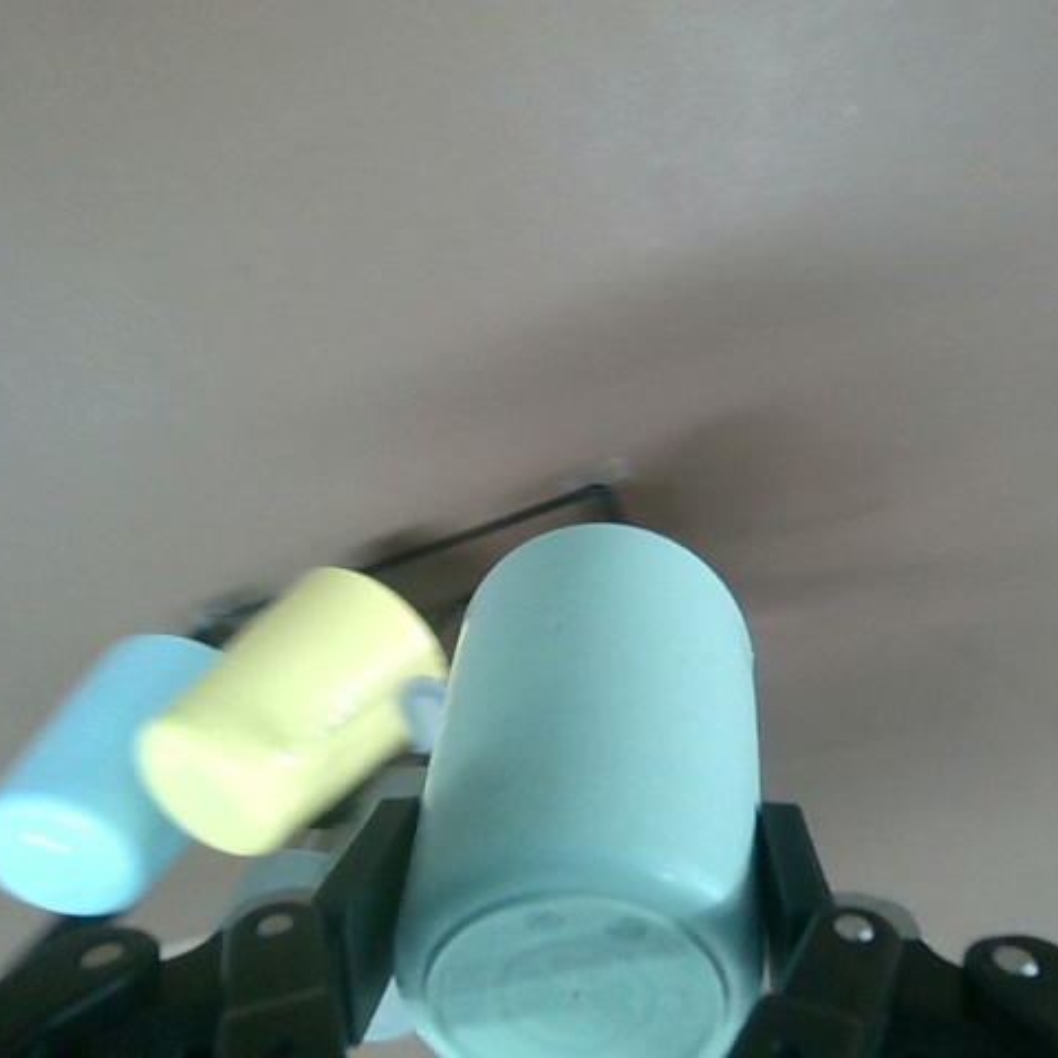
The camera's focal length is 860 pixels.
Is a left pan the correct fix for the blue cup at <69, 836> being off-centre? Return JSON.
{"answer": "yes"}

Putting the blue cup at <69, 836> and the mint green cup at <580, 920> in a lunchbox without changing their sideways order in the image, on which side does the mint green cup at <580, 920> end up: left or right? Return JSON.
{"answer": "right"}

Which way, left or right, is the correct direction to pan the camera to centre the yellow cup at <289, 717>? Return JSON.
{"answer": "left"}

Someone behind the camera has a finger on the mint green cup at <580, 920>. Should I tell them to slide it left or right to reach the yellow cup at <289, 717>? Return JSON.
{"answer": "left"}

